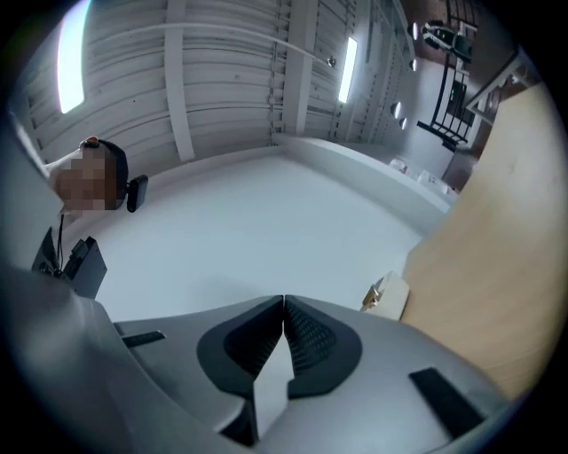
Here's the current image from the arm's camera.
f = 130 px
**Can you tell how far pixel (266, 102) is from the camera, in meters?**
1.48 m

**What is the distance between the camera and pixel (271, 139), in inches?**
74 in

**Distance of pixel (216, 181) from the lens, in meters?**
0.93 m

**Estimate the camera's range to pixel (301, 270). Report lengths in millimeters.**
565 mm

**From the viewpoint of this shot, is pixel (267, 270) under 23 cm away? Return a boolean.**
false

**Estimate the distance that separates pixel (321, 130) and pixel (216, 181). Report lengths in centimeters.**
264 cm

